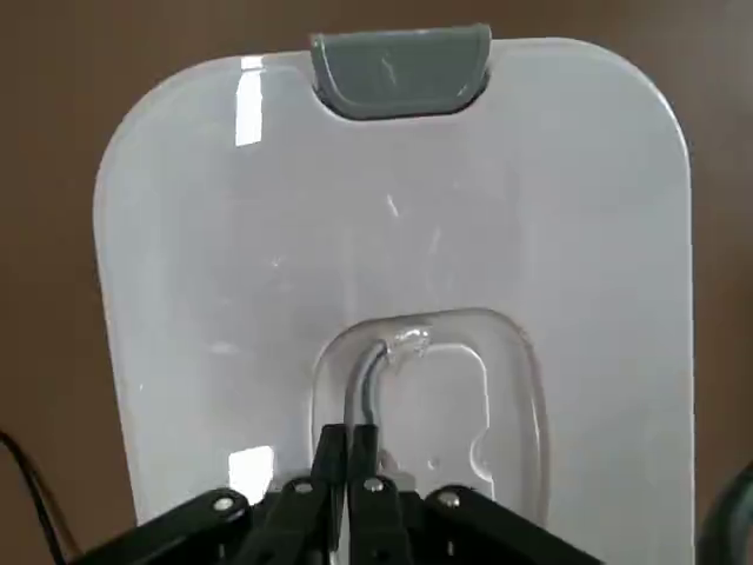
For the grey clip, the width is 30 mm.
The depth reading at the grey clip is 164 mm.
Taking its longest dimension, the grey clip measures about 63 mm.
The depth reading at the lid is 191 mm.
